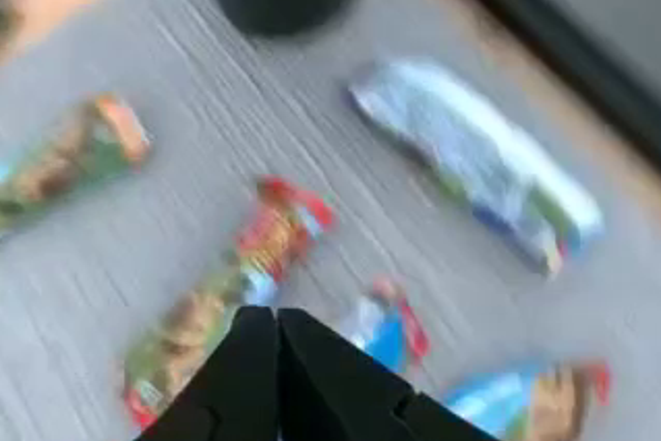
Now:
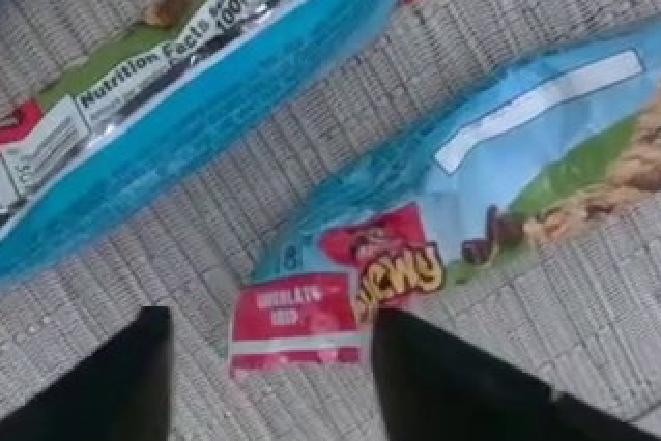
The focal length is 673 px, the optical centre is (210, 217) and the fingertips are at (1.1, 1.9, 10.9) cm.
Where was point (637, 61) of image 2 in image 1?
[521, 380]
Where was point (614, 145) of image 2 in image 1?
[525, 421]
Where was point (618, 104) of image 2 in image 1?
[519, 401]
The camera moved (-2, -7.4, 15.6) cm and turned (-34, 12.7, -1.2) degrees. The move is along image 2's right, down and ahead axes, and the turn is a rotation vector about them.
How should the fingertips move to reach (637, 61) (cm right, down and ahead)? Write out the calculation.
In image 1: (521, 380)
Lens distortion: small
With the camera's turn undone = (521, 380) rotated by (34, -12.7, 1.2) degrees = (359, -27)
Shift in x = 359 − 637 = -278 px
Pixels from centre = 359 − 210 = 149 px
Depth = (focal length × move right − pixels from centre × move ahead) / shift = (673 × (-2) − 149 × 15.6) / (-278) = (-1346 − 2324.4) / (-278) = -3670.4 / (-278) = 13.2 cm
Right of the camera = (x − centre x) × depth / focal length = (637 − 210) × 13.2 / 673 = 8.4 cm
Down from the camera = (y − centre y) × depth / focal length = (61 − 217) × 13.2 / 673 = -3.1 cm
Offset = (right, down, depth) − fingertips = (8.4, -3.1, 13.2) − (1.1, 1.9, 10.9) = (7.3, -5.0, 2.3) cm
If I closed now, would that point be between the fingertips? no
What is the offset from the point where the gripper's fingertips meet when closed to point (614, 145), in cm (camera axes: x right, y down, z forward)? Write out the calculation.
In image 1: (525, 421)
Lens distortion: small
With the camera's turn undone = (525, 421) rotated by (34, -12.7, 1.2) degrees = (355, 13)
Shift in x = 355 − 614 = -259 px
Pixels from centre = 355 − 210 = 145 px
Depth = (focal length × move right − pixels from centre × move ahead) / shift = (673 × (-2) − 145 × 15.6) / (-259) = (-1346 − 2262) / (-259) = -3608 / (-259) = 13.9 cm
Right of the camera = (x − centre x) × depth / focal length = (614 − 210) × 13.9 / 673 = 8.3 cm
Down from the camera = (y − centre y) × depth / focal length = (145 − 217) × 13.9 / 673 = -1.5 cm
Offset = (right, down, depth) − fingertips = (8.3, -1.5, 13.9) − (1.1, 1.9, 10.9) = (7.2, -3.4, 3.0) cm
If I closed now, would that point be between the fingertips? no
